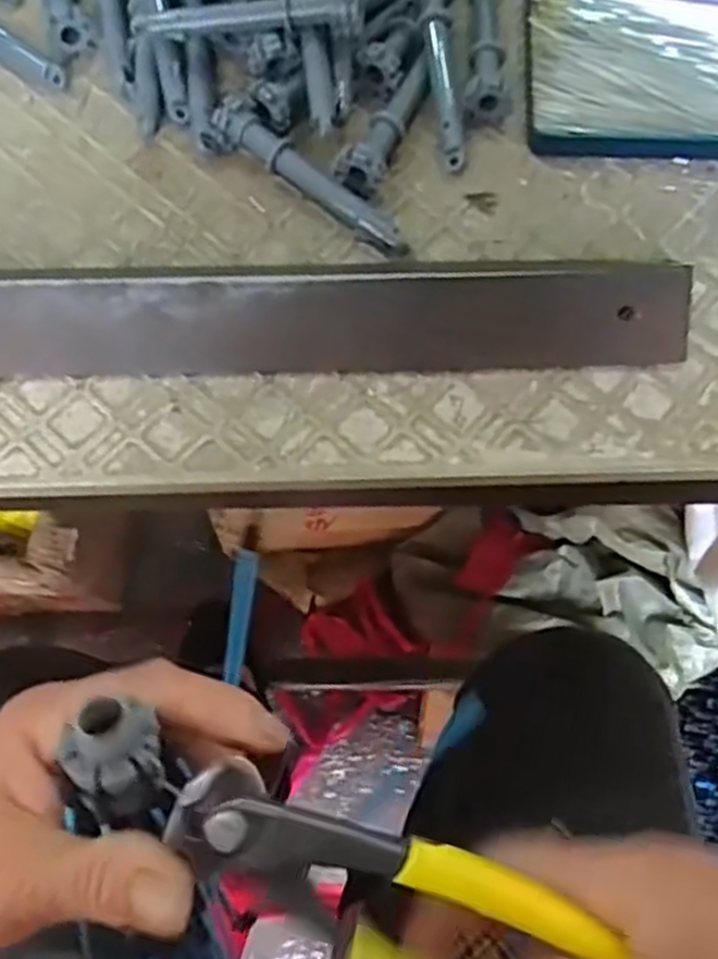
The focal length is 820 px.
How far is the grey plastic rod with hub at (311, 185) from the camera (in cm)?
33.4
